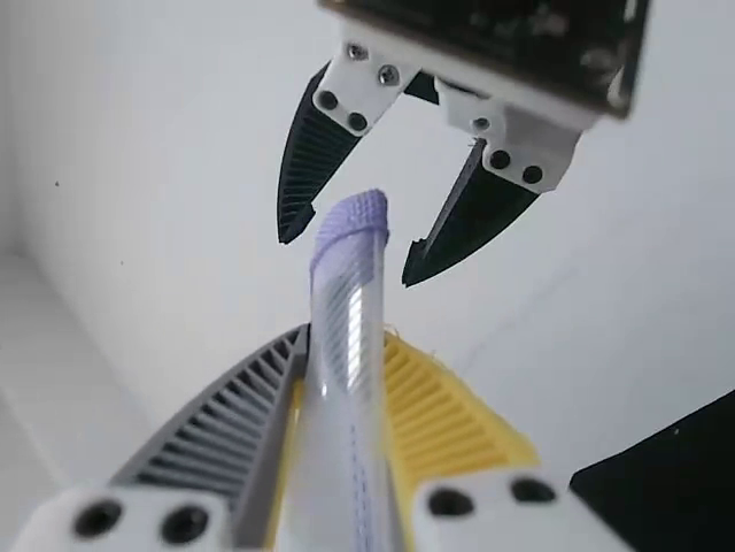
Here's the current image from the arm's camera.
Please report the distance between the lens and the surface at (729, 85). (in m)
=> Its depth is about 0.302 m.
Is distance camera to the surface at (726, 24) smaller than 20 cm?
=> No
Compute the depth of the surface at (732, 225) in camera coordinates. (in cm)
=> About 31.7 cm from the camera.
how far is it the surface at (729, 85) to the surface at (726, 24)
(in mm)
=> 35 mm or so.
